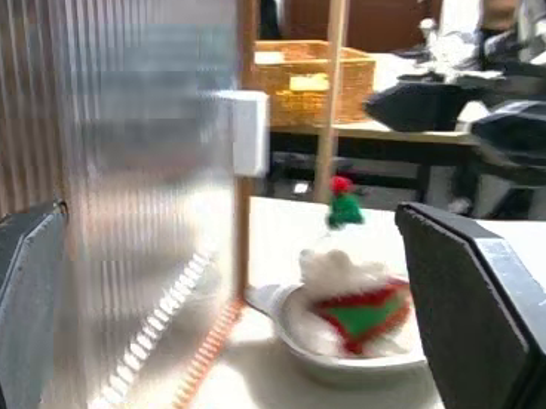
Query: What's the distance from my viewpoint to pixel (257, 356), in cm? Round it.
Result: Depth: 41 cm.
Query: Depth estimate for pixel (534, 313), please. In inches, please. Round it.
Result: That's 3 in.
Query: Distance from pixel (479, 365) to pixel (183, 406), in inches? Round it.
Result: Roughly 12 in.
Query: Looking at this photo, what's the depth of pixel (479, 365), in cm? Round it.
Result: The camera is 9 cm from pixel (479, 365).
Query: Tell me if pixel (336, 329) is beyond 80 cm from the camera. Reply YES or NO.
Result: NO.
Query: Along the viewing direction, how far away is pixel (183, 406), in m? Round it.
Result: About 0.36 m from the camera.
